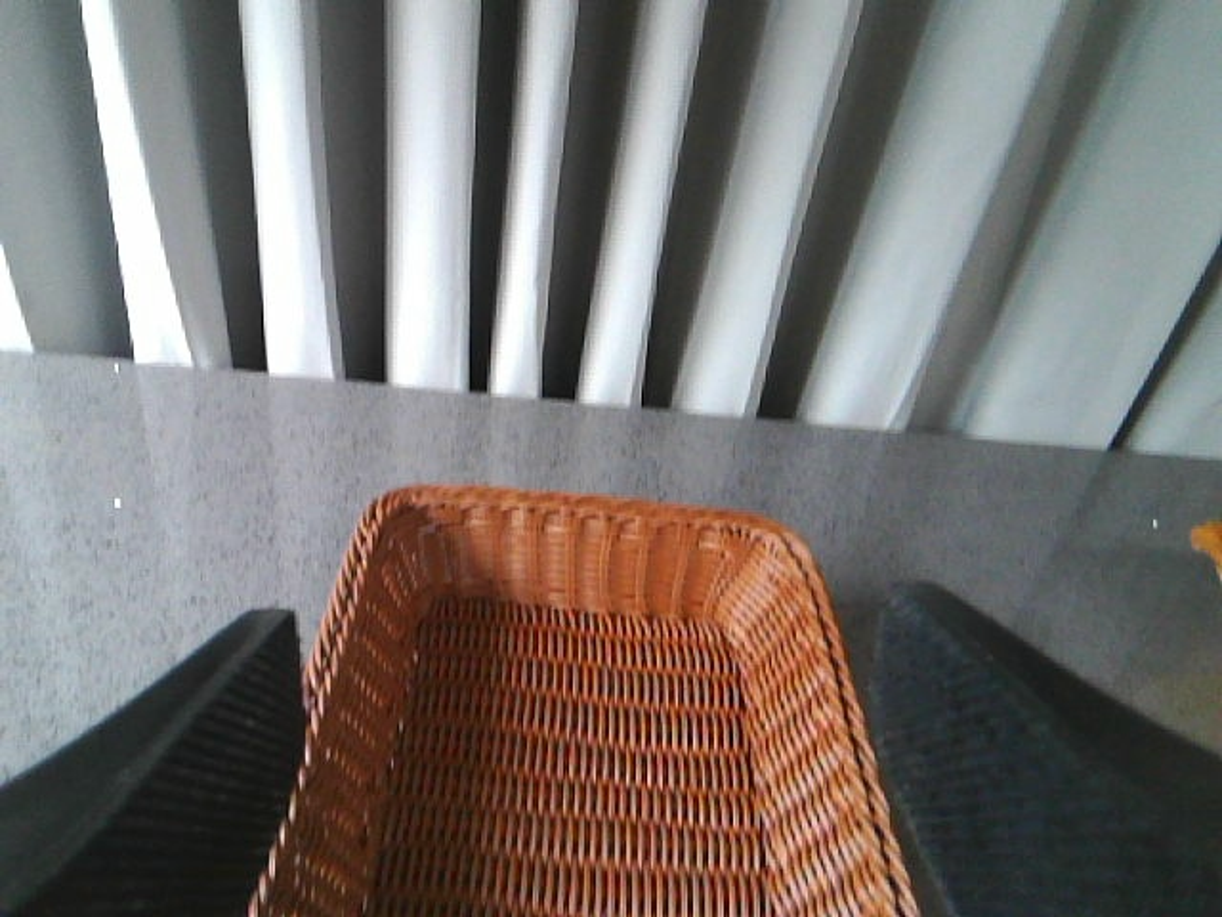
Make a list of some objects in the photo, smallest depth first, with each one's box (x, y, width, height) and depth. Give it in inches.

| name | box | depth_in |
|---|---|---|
| orange plastic basket | [250, 487, 666, 428] | 18.6 |
| white curtain | [0, 0, 1222, 458] | 25.8 |

